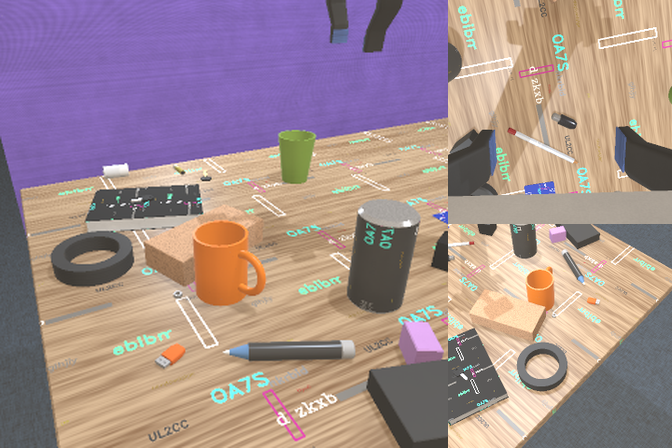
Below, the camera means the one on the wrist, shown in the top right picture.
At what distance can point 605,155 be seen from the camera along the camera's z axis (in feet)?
1.610

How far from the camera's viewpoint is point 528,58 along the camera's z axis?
422mm

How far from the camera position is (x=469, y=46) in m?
0.406

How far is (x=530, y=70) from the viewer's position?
42.9cm

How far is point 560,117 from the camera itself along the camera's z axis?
17.49 inches

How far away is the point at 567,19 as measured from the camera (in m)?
0.412

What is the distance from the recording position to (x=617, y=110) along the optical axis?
0.467 m

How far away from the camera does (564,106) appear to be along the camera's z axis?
0.454 meters

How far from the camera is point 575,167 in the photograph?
0.491m
